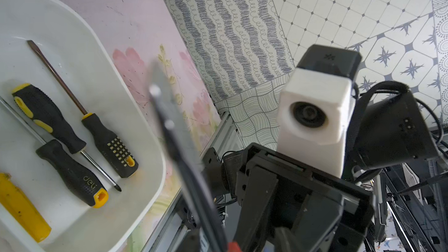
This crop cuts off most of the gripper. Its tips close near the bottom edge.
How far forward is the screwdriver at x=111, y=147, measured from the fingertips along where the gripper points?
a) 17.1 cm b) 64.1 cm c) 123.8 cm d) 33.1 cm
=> a) 17.1 cm
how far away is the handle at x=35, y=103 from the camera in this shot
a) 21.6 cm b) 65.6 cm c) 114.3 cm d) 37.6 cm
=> a) 21.6 cm
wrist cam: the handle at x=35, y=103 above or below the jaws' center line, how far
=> 0.8 cm up
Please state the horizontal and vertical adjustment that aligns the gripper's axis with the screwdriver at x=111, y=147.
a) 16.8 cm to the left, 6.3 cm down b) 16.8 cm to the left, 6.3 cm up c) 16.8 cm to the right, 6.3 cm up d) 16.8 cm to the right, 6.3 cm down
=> a) 16.8 cm to the left, 6.3 cm down
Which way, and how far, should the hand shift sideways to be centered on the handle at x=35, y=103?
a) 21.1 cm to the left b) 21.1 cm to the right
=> a) 21.1 cm to the left
